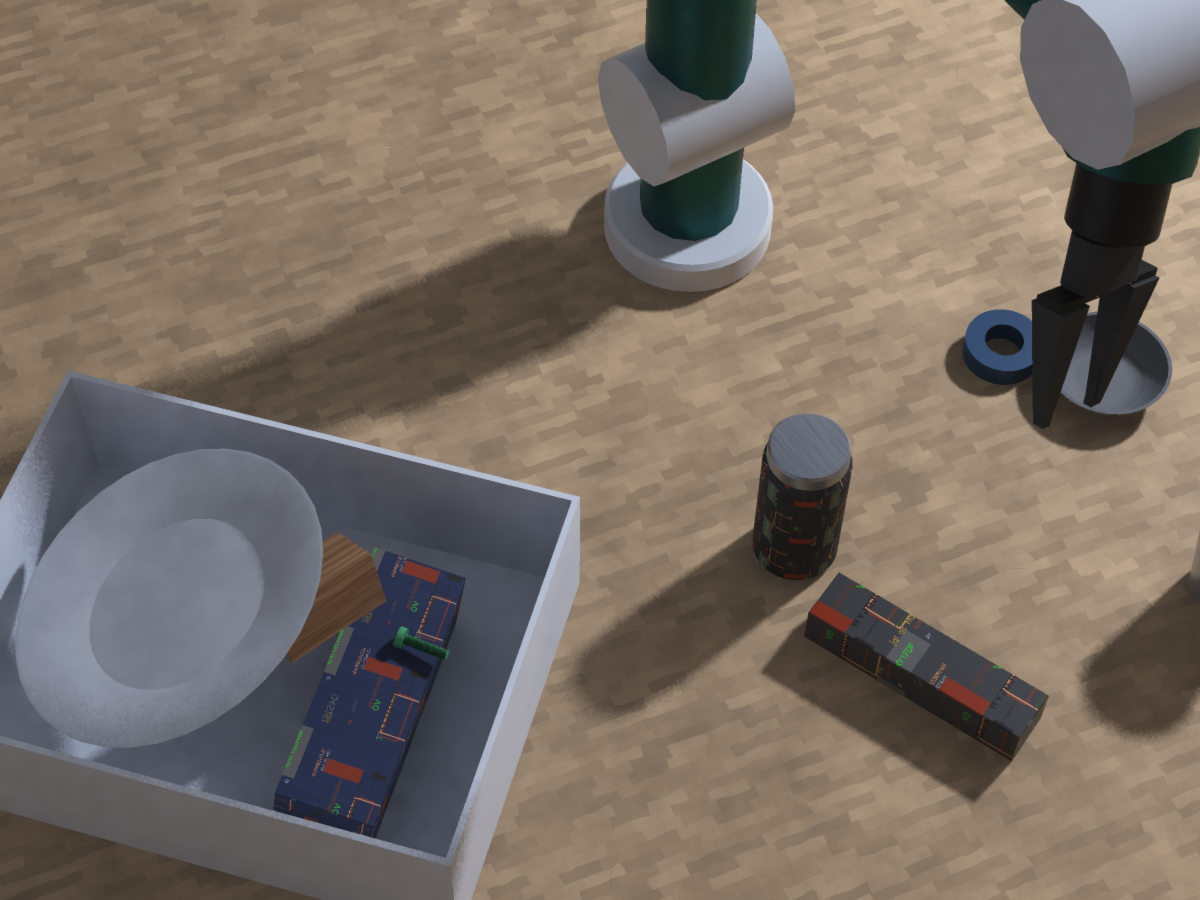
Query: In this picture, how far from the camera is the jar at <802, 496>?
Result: around 1.65 meters
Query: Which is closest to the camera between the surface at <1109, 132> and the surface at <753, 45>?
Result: the surface at <1109, 132>
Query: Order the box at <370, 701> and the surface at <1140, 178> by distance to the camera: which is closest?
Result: the surface at <1140, 178>
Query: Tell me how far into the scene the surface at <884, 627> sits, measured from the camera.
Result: around 1.69 meters
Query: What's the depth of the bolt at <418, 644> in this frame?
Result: around 1.62 meters
